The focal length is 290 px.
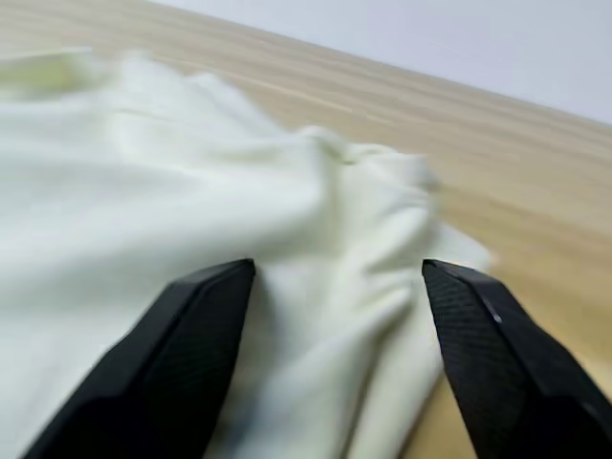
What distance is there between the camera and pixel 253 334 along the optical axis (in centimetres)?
9.0

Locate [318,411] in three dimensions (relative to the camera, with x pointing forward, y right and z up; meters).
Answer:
(0.076, 0.002, -0.044)

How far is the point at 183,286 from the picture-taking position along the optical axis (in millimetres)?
70

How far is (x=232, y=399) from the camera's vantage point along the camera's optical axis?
8.0 cm

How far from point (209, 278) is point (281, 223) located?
4.0 centimetres

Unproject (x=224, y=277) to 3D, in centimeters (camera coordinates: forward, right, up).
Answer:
(7.7, -2.3, -0.8)

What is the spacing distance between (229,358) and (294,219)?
53 millimetres

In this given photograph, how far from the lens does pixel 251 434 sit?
0.245 feet

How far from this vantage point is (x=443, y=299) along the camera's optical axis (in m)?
0.081

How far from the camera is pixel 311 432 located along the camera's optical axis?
0.074 meters

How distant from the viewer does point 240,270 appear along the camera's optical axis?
8.4 centimetres

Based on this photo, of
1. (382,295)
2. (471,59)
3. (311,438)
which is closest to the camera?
(311,438)

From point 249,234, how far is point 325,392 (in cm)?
5.6

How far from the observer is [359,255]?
4.40 inches

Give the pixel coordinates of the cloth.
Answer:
[191, 202]

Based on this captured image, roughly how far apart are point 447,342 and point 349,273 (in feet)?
0.128

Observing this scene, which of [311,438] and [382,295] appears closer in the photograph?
[311,438]

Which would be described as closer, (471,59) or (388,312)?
(388,312)
